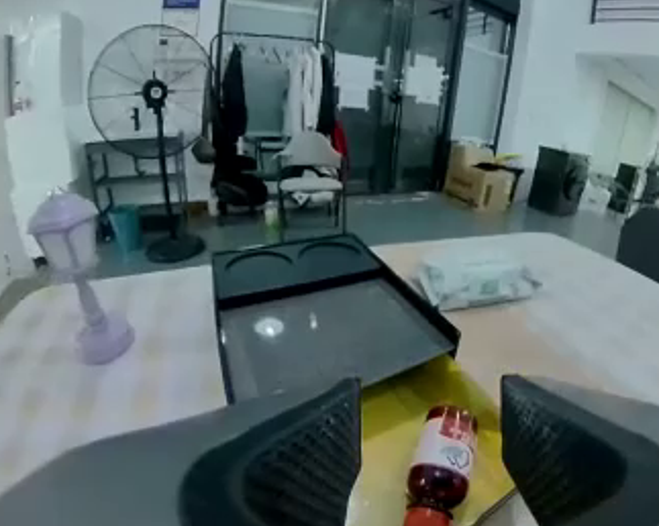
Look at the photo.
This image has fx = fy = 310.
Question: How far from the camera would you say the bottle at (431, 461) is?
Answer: I'd estimate 20.5 cm.

